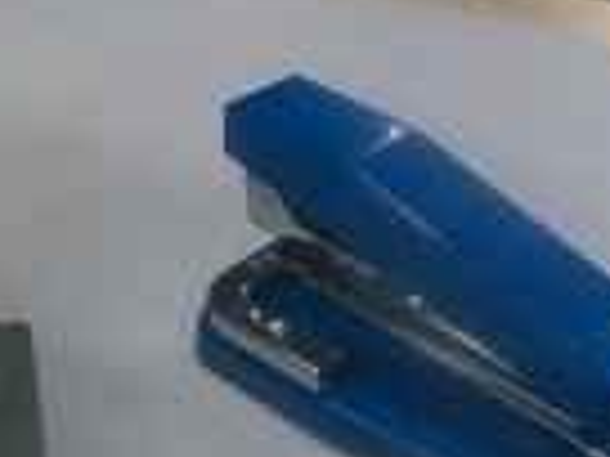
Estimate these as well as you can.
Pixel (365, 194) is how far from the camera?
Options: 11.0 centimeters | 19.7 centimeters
19.7 centimeters
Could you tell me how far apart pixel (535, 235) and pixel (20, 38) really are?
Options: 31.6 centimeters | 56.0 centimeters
31.6 centimeters
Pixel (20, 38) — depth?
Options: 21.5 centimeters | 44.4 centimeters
44.4 centimeters
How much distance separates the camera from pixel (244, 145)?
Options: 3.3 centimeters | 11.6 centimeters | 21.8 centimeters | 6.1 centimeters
21.8 centimeters
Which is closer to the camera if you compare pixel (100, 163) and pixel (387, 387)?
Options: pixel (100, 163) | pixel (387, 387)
pixel (387, 387)
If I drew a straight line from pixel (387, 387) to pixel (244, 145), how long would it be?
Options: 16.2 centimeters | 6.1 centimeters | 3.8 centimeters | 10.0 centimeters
6.1 centimeters
